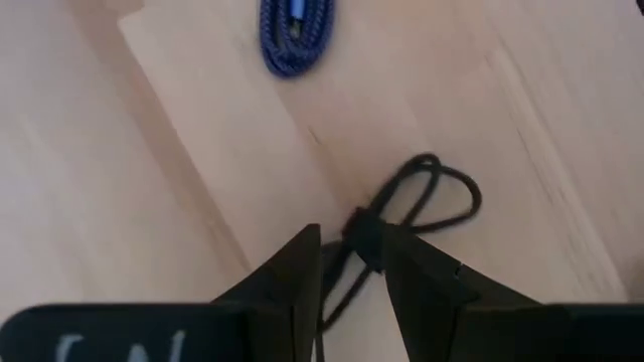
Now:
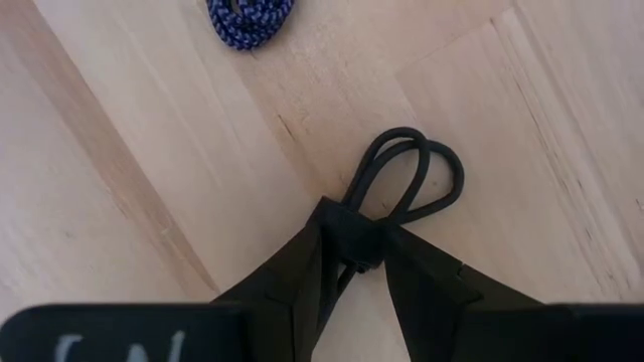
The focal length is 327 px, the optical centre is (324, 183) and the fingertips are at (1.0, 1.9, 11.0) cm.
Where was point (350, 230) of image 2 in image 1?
[366, 233]
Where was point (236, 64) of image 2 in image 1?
[279, 89]
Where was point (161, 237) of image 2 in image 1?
[208, 227]
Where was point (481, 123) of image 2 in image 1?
[478, 148]
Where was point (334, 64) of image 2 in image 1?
[358, 91]
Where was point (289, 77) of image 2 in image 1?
[321, 101]
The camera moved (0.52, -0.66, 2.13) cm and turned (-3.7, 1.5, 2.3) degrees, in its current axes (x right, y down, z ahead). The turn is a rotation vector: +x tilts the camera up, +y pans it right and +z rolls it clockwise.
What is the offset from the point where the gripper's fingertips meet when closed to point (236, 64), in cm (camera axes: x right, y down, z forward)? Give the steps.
In image 1: (279, 89)
Lens distortion: small
With the camera's turn undone = (279, 89) rotated by (3.7, -1.5, -2.3) degrees = (265, 67)
Parallax in x = 265 - 236 = 29 px
Pixels from centre = 265 - 324 = -59 px
Depth = (focal length * move right - pixels from centre * move ahead) / parallax = (327 * 0.52 - (-59) * 2.13) / 29 = (170.04 - (-125.67)) / 29 = 295.71 / 29 = 10.2 cm
Right of the camera = (x - centre x) * depth / focal length = (236 - 324) * 10.2 / 327 = -2.7 cm
Down from the camera = (y - centre y) * depth / focal length = (64 - 183) * 10.2 / 327 = -3.7 cm
From the fingertips = (right, down, depth) - fingertips = (-2.7, -3.7, 10.2) - (1.0, 1.9, 11.0) = (-3.7, -5.6, -0.8) cm
Is that point where the fingertips would close? no
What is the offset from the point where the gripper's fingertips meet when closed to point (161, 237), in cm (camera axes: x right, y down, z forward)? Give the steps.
In image 1: (208, 227)
Lens distortion: small
With the camera's turn undone = (208, 227) rotated by (3.7, -1.5, -2.3) degrees = (201, 211)
Parallax in x = 201 - 161 = 40 px
Pixels from centre = 201 - 324 = -123 px
Depth = (focal length * move right - pixels from centre * move ahead) / parallax = (327 * 0.52 - (-123) * 2.13) / 40 = (170.04 - (-261.99)) / 40 = 432.03 / 40 = 10.8 cm
Right of the camera = (x - centre x) * depth / focal length = (161 - 324) * 10.8 / 327 = -5.4 cm
Down from the camera = (y - centre y) * depth / focal length = (237 - 183) * 10.8 / 327 = 1.8 cm
From the fingertips = (right, down, depth) - fingertips = (-5.4, 1.8, 10.8) - (1.0, 1.9, 11.0) = (-6.4, -0.1, -0.2) cm
Is that point where the fingertips would close? no
